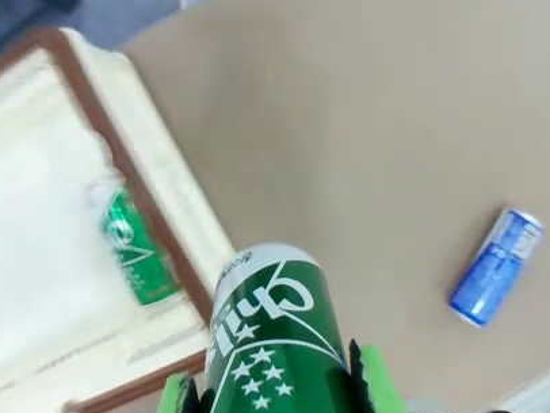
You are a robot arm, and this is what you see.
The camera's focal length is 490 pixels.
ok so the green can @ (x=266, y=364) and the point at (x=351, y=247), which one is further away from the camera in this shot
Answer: point at (x=351, y=247)
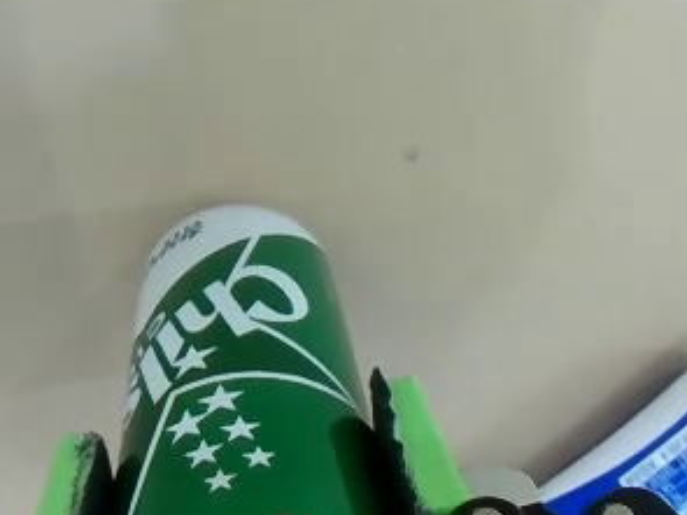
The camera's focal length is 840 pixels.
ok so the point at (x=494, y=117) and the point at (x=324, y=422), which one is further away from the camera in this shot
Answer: point at (x=494, y=117)
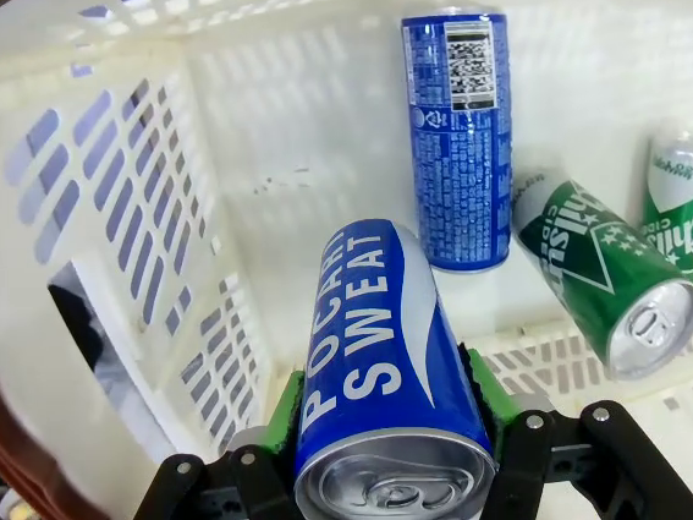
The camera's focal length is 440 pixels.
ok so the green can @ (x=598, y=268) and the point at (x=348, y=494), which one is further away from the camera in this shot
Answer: green can @ (x=598, y=268)
